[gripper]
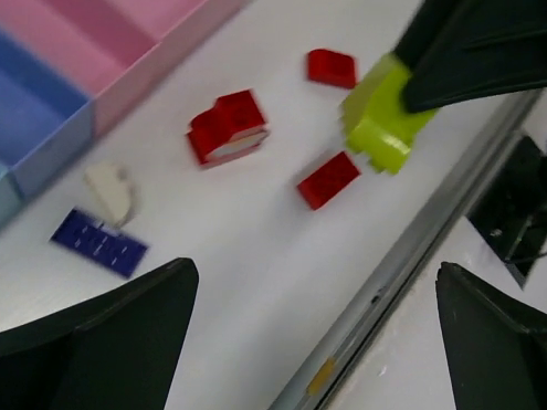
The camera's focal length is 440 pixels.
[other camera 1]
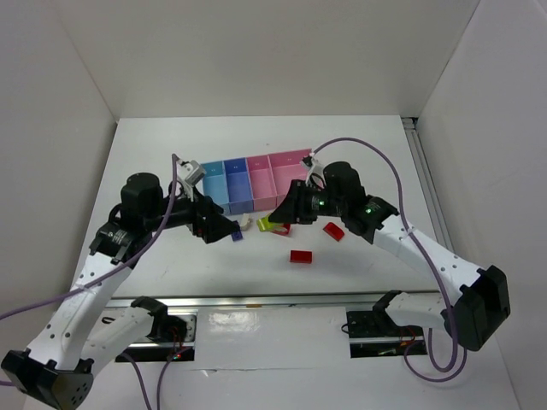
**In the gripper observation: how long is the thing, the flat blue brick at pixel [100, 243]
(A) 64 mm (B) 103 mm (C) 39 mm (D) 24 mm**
(A)

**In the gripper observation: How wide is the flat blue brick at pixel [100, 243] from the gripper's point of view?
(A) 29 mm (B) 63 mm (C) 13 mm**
(A)

